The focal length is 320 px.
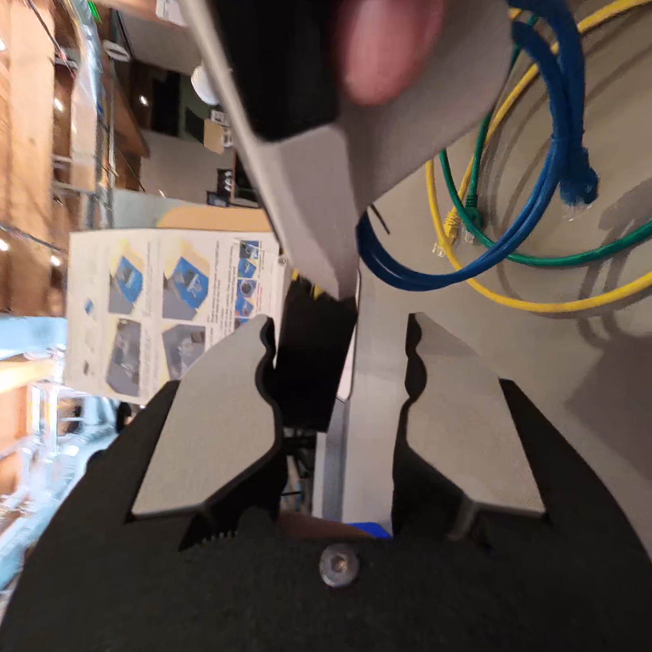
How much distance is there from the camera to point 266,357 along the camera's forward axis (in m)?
0.101

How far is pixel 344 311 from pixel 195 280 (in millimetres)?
460

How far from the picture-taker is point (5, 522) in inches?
147.51

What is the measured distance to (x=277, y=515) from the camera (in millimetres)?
97

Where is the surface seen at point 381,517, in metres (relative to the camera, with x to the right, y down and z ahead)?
(0.074, 0.251, 0.407)

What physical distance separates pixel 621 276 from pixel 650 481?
0.349 feet

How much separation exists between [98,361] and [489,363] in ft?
2.036

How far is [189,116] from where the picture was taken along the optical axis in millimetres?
3954

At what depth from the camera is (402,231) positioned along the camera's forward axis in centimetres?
40.7

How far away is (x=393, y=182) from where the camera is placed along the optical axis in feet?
0.244

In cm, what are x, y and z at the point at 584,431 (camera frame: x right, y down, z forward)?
(15.3, 6.3, 17.9)

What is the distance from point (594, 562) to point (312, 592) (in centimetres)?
4.6

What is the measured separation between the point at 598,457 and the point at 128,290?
2.049 feet

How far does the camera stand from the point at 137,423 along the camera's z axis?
79 millimetres

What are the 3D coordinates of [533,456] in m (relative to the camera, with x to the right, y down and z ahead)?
(0.045, 0.028, 0.066)

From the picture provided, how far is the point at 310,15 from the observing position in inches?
1.84

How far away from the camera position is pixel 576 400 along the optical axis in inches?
7.26

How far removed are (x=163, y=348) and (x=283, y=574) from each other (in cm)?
54.4
